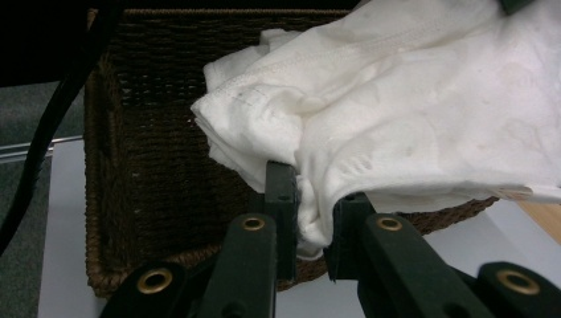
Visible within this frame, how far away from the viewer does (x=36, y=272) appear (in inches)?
31.04

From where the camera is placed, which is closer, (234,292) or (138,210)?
(234,292)

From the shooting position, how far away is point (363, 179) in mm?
89

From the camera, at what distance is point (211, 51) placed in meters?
0.33

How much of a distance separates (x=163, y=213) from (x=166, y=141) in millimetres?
93

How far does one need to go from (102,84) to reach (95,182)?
0.378ft

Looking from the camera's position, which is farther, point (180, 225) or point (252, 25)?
point (252, 25)

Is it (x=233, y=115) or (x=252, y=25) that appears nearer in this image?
(x=233, y=115)

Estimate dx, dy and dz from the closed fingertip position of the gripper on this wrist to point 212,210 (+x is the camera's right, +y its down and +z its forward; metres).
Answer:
(-0.074, 0.041, 0.168)

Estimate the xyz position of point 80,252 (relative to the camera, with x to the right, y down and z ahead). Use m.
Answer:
(-0.169, 0.079, 0.241)

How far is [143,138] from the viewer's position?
32.2cm

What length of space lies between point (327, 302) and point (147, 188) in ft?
0.65

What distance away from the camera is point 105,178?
6.74 inches

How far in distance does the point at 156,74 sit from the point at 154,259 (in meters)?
0.20

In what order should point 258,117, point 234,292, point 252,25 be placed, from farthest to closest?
point 252,25 > point 258,117 > point 234,292

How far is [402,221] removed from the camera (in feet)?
0.24

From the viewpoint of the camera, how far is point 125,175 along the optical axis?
24.7 centimetres

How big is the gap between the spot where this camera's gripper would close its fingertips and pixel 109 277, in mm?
93

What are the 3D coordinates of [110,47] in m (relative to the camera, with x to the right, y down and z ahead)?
(-0.170, -0.114, 0.288)

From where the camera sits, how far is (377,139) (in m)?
0.10

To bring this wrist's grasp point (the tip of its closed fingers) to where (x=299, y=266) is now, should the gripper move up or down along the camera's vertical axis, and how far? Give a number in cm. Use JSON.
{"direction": "down", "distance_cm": 7.2}

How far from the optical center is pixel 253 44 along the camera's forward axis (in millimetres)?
347

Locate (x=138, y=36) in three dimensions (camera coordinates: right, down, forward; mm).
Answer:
(-143, -125, 290)

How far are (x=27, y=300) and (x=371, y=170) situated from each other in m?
1.02

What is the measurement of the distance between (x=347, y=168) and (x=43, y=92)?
5.084ft

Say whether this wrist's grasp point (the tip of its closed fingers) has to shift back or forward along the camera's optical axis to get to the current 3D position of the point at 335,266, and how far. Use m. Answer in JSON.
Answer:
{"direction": "back", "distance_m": 0.028}

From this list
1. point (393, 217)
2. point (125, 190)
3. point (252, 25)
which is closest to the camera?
point (393, 217)
